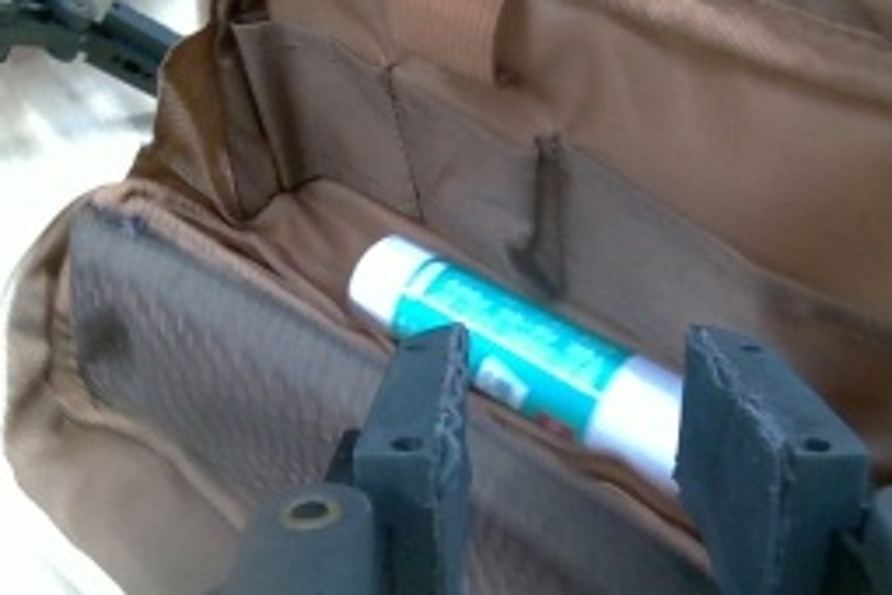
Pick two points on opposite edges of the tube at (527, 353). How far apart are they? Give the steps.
True span ~ 2.4 cm
Endpoints: (503, 400), (551, 311)
Apparent span = sqrt((551 - 503)**2 + (400 - 311)**2) = 101 px
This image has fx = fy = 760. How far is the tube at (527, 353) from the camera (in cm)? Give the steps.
Depth = focal length * true span / apparent span = 760 * 2.4 / 101 = 18.1 cm
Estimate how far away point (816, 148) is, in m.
0.119
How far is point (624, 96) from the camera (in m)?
0.136
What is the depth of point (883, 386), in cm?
13.2
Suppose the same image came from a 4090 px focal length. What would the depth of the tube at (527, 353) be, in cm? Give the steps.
Depth = focal length * true span / apparent span = 4090 * 2.4 / 101 = 97.2 cm
